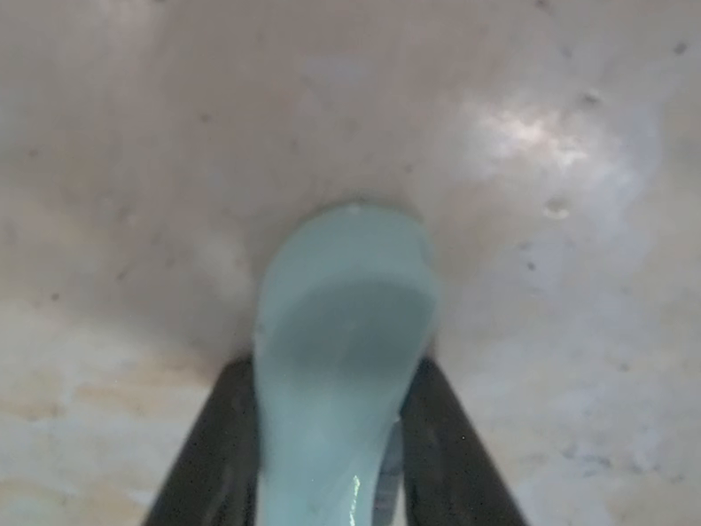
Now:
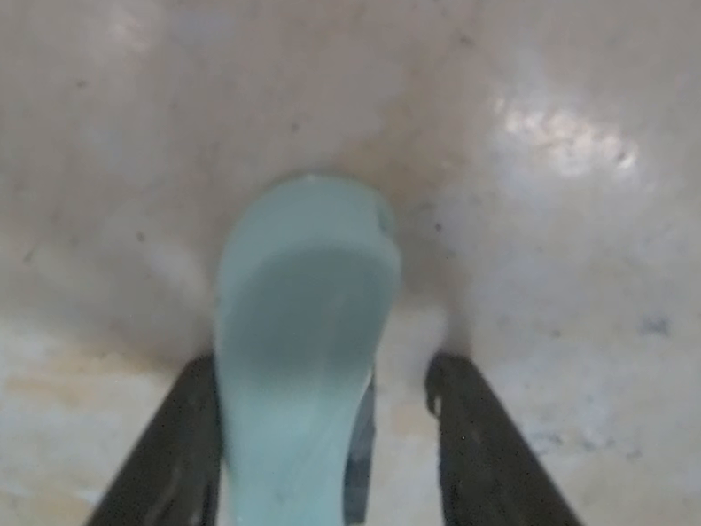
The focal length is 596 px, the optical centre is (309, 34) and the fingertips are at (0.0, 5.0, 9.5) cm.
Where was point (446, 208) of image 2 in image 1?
[541, 249]
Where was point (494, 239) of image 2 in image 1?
[583, 280]
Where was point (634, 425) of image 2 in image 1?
[682, 452]
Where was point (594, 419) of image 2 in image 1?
[646, 445]
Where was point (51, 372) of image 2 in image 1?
[124, 383]
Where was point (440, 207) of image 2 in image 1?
[536, 248]
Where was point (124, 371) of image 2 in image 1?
[196, 383]
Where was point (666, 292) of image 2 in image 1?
out of view
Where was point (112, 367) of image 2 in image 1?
[185, 380]
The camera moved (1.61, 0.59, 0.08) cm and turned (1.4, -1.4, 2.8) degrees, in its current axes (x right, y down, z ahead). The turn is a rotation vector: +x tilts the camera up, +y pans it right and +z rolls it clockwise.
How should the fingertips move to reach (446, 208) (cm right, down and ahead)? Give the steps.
In image 1: (541, 249)
Lens distortion: small
Without the rotation = (541, 249) rotated by (-1.4, 1.4, -2.8) degrees = (571, 256)
Disparity in x = 571 - 446 = 125 px
Pixels from centre = 571 - 309 = 262 px
Depth = (focal length * move right - pixels from centre * move ahead) / disparity = (596 * 1.61 - 262 * 0.08) / 125 = (959.56 - 20.96) / 125 = 938.6 / 125 = 7.5 cm
Right of the camera: about 1.7 cm
Down from the camera: about 2.0 cm
Offset = (right, down, depth) - fingertips = (1.7, 2.0, 7.5) - (0.0, 5.0, 9.5) = (1.7, -3.0, -2.0) cm
Between the fingers? no
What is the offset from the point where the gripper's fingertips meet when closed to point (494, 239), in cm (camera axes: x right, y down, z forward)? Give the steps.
In image 1: (583, 280)
Lens distortion: small
Without the rotation = (583, 280) rotated by (-1.4, 1.4, -2.8) degrees = (616, 286)
Disparity in x = 616 - 494 = 122 px
Pixels from centre = 616 - 309 = 307 px
Depth = (focal length * move right - pixels from centre * move ahead) / disparity = (596 * 1.61 - 307 * 0.08) / 122 = (959.56 - 24.56) / 122 = 935 / 122 = 7.7 cm
Right of the camera = (x - centre x) * depth / focal length = (494 - 309) * 7.7 / 596 = 2.4 cm
Down from the camera = (y - centre y) * depth / focal length = (239 - 34) * 7.7 / 596 = 2.6 cm
Offset = (right, down, depth) - fingertips = (2.4, 2.6, 7.7) - (0.0, 5.0, 9.5) = (2.4, -2.4, -1.8) cm
Between the fingers? no
